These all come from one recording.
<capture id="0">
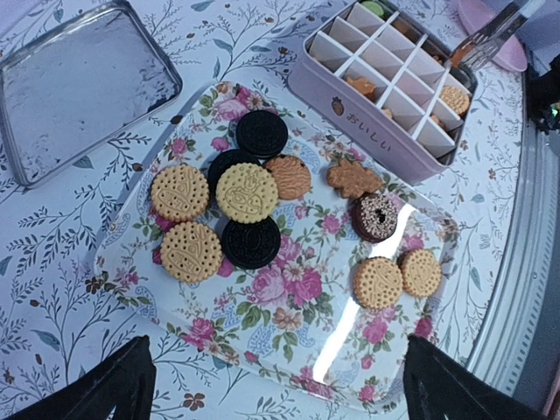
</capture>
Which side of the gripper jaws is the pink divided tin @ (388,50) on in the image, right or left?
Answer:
right
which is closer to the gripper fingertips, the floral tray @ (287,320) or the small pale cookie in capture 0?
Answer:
the floral tray
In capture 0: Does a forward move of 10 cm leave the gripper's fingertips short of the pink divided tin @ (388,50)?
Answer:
yes
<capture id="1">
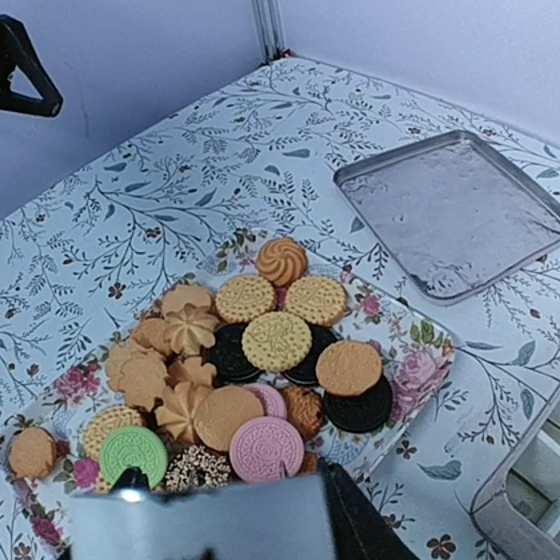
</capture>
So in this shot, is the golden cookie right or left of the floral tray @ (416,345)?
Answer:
left
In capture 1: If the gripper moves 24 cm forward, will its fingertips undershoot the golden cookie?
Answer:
no
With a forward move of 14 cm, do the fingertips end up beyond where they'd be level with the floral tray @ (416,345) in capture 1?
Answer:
no
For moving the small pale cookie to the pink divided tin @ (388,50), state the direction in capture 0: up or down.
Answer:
up
